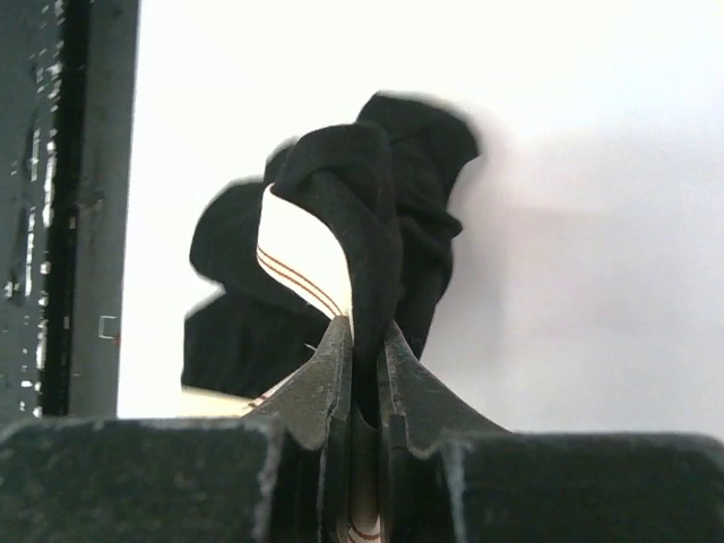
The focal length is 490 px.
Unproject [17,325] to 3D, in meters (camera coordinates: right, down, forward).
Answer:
(-0.187, 0.029, 0.267)

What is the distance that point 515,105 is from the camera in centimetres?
29.6

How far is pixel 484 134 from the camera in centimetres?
29.5

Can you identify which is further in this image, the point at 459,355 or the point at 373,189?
the point at 459,355

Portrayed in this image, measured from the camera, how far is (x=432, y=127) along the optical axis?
0.279 meters

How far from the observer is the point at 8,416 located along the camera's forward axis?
266 millimetres

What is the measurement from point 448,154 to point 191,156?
5.77 inches

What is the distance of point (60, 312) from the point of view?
274 mm

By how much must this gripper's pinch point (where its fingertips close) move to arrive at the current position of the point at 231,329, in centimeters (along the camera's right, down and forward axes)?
(-7.4, 1.5, 12.3)

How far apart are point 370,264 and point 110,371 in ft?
0.688

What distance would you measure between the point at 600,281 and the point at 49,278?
1.060ft

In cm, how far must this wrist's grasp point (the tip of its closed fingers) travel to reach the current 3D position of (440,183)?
14.3

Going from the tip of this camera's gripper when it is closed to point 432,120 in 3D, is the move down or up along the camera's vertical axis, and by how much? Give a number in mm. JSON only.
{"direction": "up", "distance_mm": 104}

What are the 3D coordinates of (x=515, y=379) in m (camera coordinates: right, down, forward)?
(0.094, 0.066, 0.297)

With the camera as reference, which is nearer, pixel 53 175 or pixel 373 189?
pixel 373 189

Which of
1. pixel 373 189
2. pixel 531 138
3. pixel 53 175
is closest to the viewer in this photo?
pixel 373 189

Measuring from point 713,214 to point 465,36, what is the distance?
0.197 m

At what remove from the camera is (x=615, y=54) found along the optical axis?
30.3 centimetres

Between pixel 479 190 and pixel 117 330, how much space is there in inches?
8.89

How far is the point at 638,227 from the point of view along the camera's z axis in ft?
0.998

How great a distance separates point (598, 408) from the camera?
0.991 feet

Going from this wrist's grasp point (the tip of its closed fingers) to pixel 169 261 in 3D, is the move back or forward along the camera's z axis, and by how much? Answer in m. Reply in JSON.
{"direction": "forward", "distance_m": 0.128}

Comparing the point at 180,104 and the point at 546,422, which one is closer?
the point at 180,104

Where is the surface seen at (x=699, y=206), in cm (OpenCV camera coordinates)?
(21.9, -4.2, 30.9)

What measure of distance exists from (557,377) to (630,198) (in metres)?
0.122

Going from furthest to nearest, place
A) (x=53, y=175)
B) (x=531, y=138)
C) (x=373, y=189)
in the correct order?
(x=531, y=138) > (x=53, y=175) > (x=373, y=189)

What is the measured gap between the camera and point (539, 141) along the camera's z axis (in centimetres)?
29.8
